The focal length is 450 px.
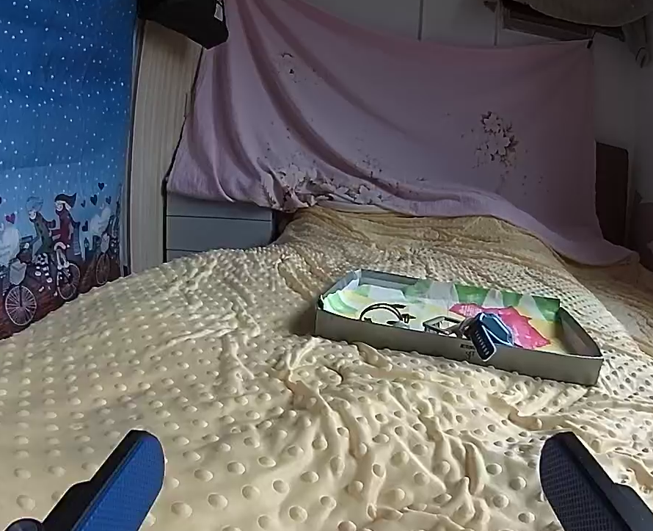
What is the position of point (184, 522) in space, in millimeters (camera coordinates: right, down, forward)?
(-79, 137, 208)

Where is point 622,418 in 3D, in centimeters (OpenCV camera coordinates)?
(28.8, 14.3, 35.3)

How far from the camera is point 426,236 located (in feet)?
4.69

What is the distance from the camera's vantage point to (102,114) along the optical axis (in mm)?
1086

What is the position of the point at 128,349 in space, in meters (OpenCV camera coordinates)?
(-0.201, 0.080, 0.419)

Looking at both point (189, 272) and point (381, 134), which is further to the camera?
point (381, 134)

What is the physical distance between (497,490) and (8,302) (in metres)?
0.98

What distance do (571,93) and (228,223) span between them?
61.50 inches

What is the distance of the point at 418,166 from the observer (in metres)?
1.73

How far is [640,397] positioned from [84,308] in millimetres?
670

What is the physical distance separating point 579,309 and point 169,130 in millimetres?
1473

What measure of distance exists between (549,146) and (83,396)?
1.92 m

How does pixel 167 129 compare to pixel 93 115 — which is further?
pixel 167 129

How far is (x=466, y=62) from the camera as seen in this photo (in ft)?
5.82

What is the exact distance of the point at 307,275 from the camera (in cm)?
75.7

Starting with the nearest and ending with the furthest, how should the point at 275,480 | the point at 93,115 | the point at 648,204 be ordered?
the point at 275,480 → the point at 93,115 → the point at 648,204

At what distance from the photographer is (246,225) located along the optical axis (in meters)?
1.59

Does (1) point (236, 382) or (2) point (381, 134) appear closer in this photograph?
(1) point (236, 382)

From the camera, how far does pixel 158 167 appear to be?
1.56m

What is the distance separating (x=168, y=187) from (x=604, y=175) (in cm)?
180.1

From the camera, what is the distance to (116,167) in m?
1.19

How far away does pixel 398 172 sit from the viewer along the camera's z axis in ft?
5.49

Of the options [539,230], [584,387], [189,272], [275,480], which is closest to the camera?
[275,480]
